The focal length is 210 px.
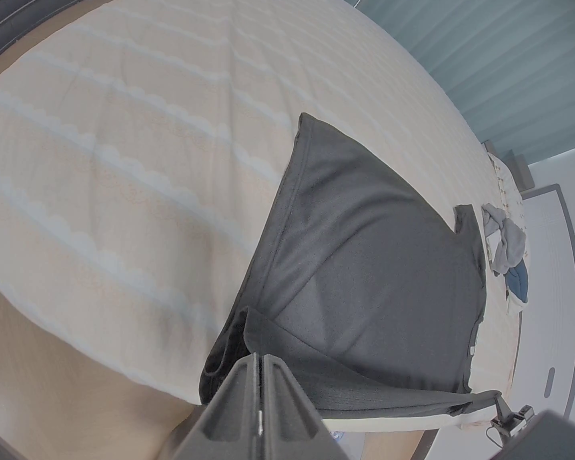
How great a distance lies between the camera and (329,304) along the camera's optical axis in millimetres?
195

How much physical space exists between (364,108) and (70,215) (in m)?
0.439

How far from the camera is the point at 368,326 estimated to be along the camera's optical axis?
8.44 inches

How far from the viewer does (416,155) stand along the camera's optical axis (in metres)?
0.395

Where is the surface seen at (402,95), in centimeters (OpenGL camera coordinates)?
(31.5, 36.4, -48.0)

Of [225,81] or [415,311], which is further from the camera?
[415,311]

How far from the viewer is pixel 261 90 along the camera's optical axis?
0.800ft

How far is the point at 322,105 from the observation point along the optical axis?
0.290 m

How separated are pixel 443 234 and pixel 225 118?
0.411 meters

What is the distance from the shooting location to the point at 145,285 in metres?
0.132

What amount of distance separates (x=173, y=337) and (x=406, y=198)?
0.354m

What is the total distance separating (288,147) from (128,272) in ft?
0.680

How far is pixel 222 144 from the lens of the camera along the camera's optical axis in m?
0.196

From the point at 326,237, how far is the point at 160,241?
0.156 metres

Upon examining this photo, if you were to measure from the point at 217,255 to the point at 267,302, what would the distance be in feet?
0.189

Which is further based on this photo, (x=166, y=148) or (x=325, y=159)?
(x=325, y=159)

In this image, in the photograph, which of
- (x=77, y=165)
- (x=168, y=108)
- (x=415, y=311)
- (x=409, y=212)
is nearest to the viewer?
(x=77, y=165)

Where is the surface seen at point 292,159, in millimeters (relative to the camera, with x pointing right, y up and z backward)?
(7, 77, -227)

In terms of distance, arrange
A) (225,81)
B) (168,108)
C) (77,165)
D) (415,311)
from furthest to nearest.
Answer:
(415,311) > (225,81) > (168,108) > (77,165)

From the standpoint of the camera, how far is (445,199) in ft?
1.369

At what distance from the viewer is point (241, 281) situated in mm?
169

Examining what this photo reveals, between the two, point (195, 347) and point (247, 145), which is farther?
point (247, 145)

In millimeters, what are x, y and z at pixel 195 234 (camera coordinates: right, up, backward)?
(-76, -3, -162)
